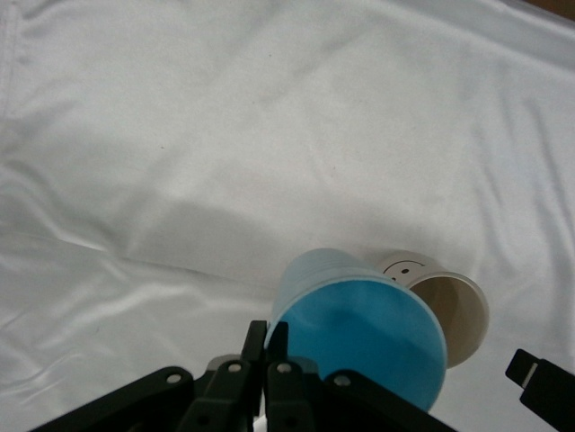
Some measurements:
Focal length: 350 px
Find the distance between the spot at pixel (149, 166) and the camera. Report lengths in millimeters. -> roughly 352 millimeters
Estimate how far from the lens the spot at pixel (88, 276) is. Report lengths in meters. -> roughly 0.369 meters
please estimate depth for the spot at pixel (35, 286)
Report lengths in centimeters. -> roughly 36.8 centimeters
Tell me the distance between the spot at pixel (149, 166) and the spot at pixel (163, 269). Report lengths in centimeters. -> roughly 10.9 centimeters
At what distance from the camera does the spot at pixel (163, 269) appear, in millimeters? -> roughly 371 millimeters
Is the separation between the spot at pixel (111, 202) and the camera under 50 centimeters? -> yes
